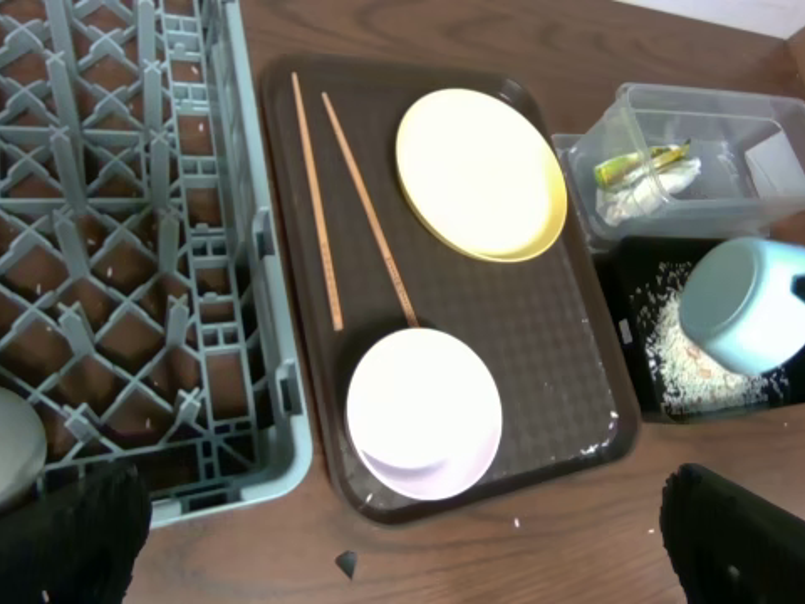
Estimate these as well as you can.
To be in line with the brown tray @ (522, 311), the fingertips should slide 11.6 cm right.
The estimated depth of the brown tray @ (522, 311) from the camera is 50.6 cm.
